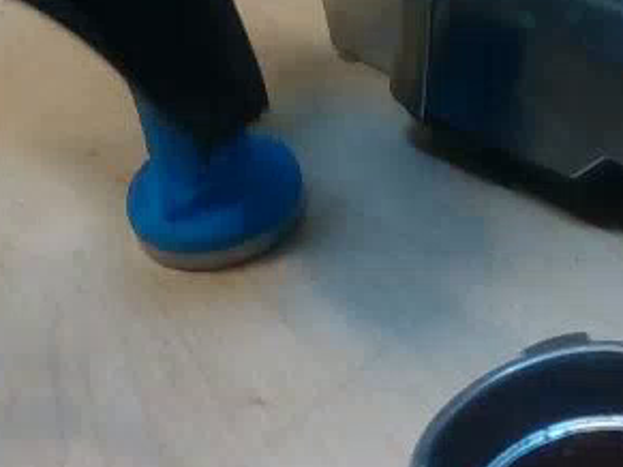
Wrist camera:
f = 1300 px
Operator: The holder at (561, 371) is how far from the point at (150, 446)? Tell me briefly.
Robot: About 0.108 metres apart.
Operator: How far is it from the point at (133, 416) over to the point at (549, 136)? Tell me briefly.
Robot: Straight line: 0.126 metres.
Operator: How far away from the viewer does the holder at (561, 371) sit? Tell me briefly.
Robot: I'd say 0.252 metres.
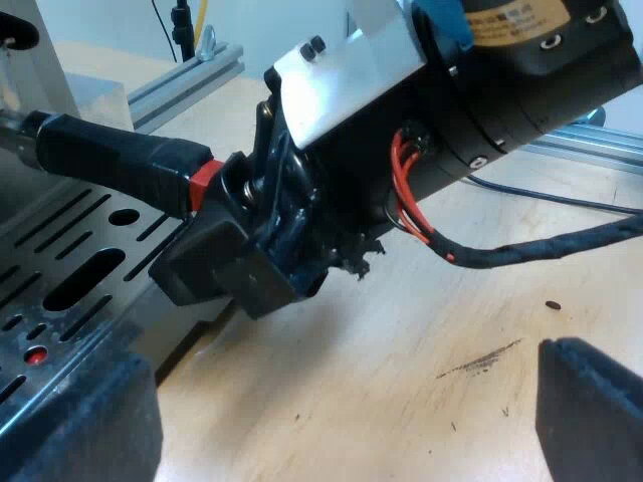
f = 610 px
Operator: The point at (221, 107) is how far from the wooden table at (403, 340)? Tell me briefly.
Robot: About 0.370 metres apart.
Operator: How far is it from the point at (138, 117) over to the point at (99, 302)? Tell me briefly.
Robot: Straight line: 0.296 metres.
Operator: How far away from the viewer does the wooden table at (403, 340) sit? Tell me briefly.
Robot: I'd say 0.382 metres.
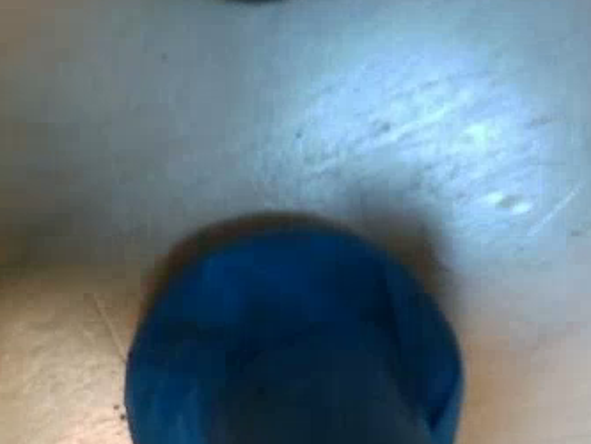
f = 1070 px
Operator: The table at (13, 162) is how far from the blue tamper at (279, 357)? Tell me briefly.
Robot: About 0.052 metres apart.
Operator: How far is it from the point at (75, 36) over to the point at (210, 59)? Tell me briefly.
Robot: Straight line: 0.020 metres.
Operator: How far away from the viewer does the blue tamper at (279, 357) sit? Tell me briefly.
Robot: I'd say 0.139 metres.
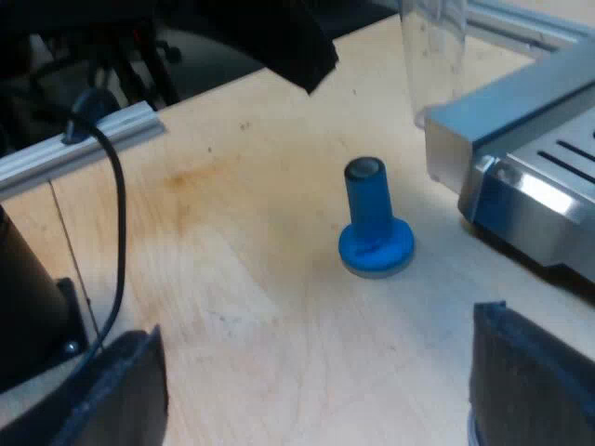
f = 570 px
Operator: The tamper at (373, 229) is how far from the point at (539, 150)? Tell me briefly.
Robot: About 0.108 metres apart.
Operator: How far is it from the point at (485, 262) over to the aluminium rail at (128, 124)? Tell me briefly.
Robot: Straight line: 0.351 metres.
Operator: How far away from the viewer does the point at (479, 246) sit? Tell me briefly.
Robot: I'd say 0.370 metres.
